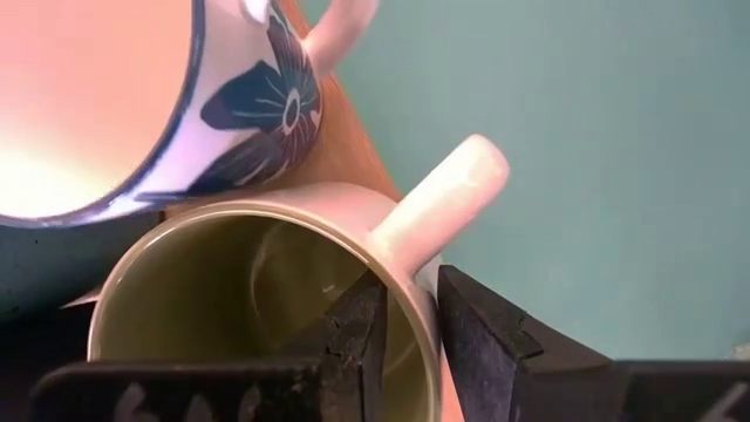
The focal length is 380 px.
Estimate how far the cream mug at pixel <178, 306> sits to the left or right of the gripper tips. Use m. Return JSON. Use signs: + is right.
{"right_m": -0.08}
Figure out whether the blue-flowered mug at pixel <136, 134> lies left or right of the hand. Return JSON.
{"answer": "left"}
